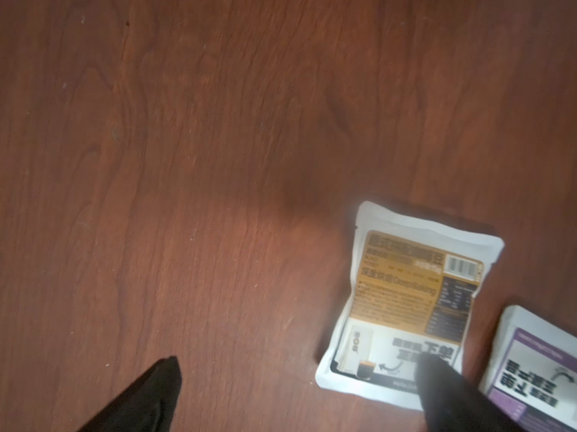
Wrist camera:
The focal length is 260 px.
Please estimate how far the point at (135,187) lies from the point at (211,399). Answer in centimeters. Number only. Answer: 15.5
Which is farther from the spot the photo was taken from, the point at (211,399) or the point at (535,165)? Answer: point at (211,399)
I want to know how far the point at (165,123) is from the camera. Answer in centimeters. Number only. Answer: 18.0
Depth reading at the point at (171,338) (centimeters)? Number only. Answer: 19.0
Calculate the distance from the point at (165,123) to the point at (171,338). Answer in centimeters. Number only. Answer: 14.4
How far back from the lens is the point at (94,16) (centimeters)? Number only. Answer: 17.9
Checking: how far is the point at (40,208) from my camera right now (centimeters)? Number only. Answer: 19.1
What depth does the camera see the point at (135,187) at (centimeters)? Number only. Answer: 18.5
